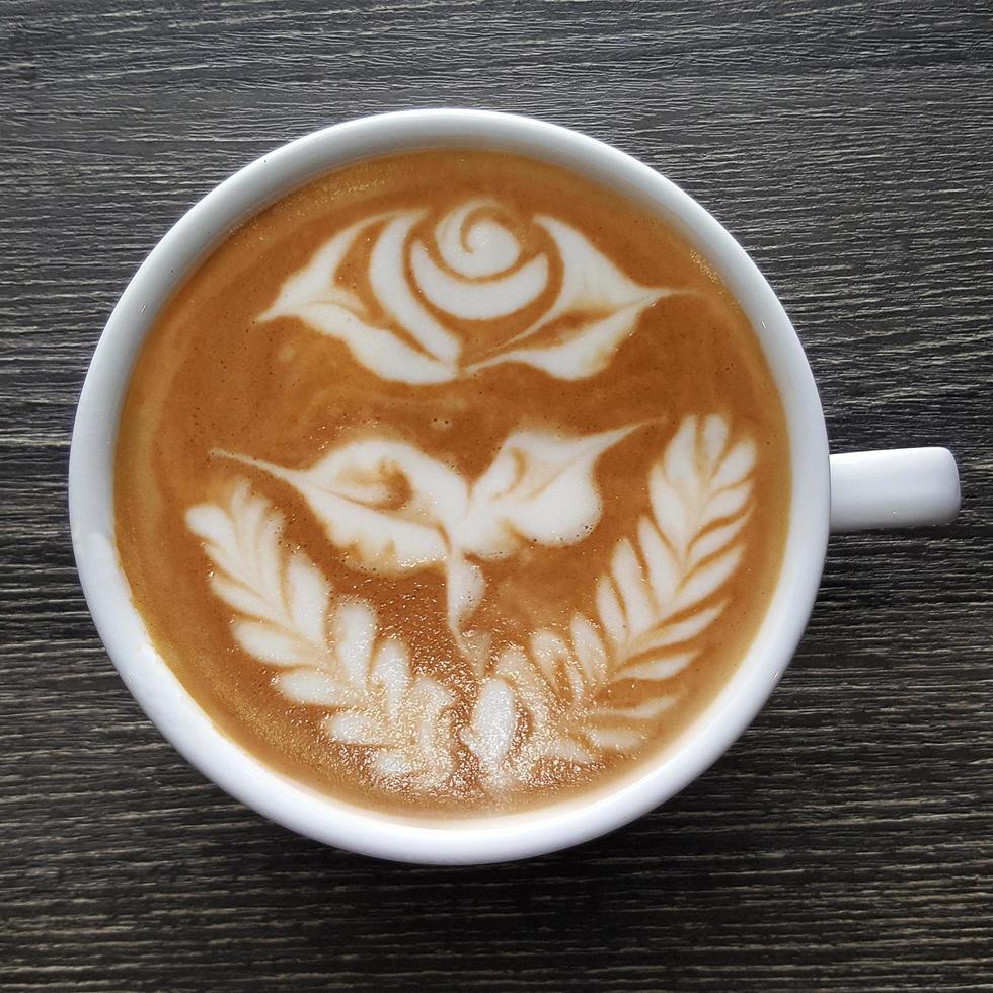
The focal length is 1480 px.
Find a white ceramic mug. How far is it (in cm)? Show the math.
Pixel: (774, 639)
Edge pixels: (69, 469), (950, 518)
Apparent size = √((950 - 69)² + (518 - 469)²) = 882 px
Physical size ≈ 12.7 cm
Depth = focal length × physical size / apparent size = 1480 × 12.7 / 882 = 21.3 cm
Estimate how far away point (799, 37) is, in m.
0.248
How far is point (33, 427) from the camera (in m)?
0.243
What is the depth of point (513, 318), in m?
0.213
